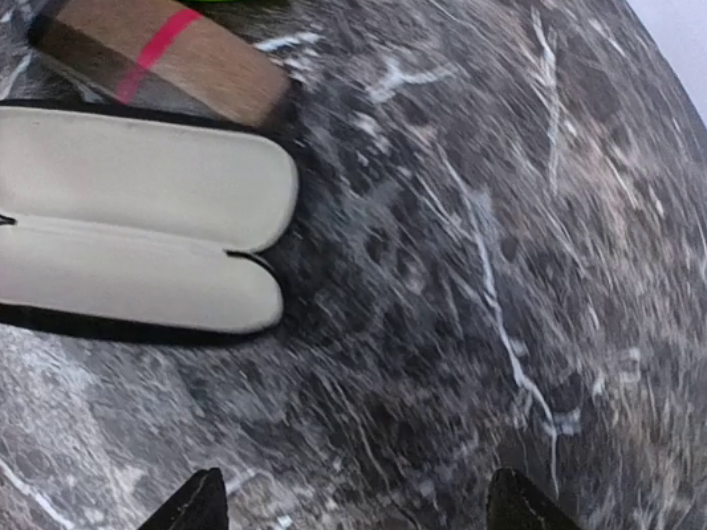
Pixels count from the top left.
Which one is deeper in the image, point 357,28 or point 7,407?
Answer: point 357,28
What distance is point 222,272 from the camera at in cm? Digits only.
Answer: 20.0
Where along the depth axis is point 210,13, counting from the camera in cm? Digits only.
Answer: 23.4
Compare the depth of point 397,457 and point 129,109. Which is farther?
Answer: point 397,457
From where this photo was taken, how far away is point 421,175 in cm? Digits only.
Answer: 25.3
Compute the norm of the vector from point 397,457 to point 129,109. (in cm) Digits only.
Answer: 20.8
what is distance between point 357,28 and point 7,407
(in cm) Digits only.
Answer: 29.1
